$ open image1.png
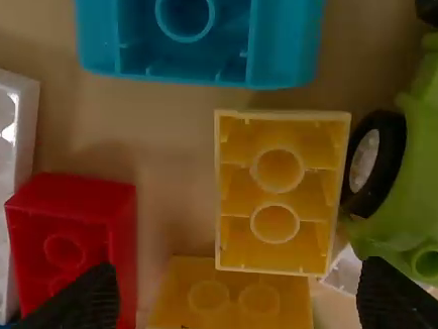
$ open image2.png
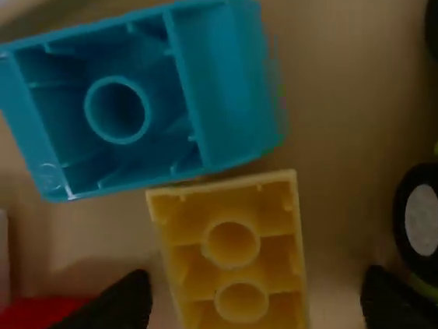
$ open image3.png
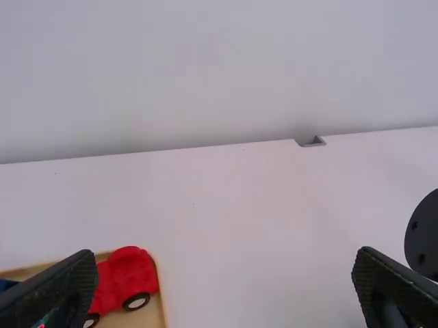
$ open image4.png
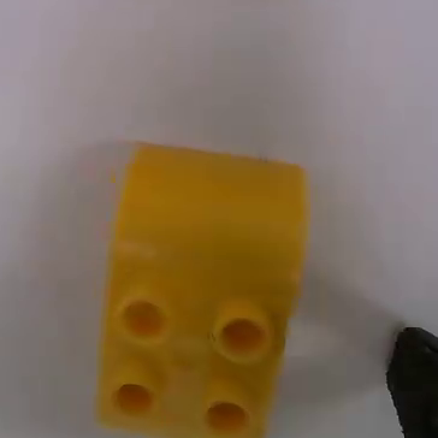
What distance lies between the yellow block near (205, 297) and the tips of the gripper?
Approx. 2.7 centimetres
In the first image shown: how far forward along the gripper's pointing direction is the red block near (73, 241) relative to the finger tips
Approx. 2.0 centimetres
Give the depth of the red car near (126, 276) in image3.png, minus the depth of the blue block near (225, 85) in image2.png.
21.4 centimetres
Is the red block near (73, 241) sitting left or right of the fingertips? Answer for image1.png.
Left
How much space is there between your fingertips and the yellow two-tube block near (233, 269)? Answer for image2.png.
Approx. 2.5 centimetres
